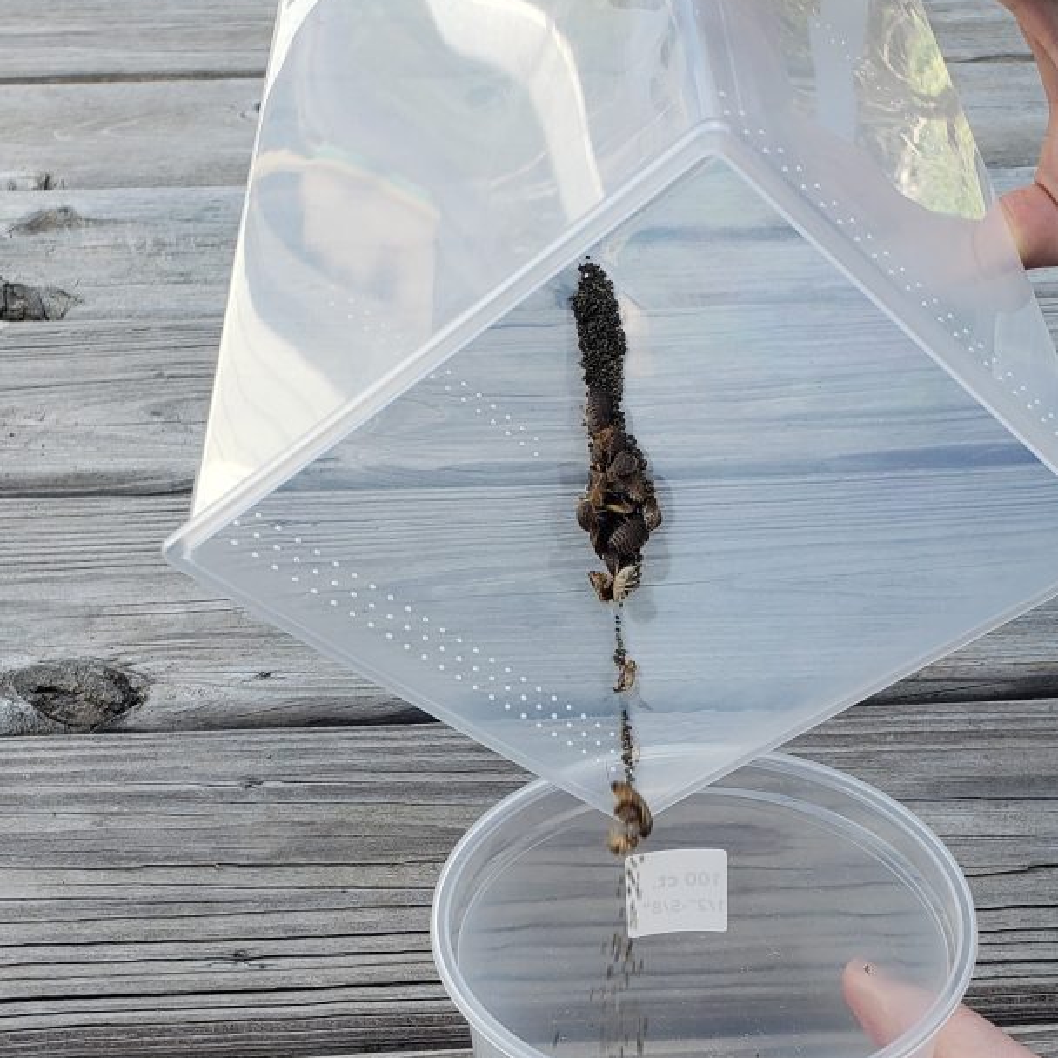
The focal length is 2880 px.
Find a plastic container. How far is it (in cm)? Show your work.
Position in the image: (698, 1003)
Endpoints: (474, 1046), (971, 933)
Size in the image = sqrt((971 - 474)^2 + (1046 - 933)^2) = 510 px
Actual size: about 12.0 cm
Depth = focal length * actual size / size in the image = 2880 * 12.0 / 510 = 67.8 cm
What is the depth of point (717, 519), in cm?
56.5
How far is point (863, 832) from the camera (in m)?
0.68
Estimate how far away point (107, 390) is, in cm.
89.3
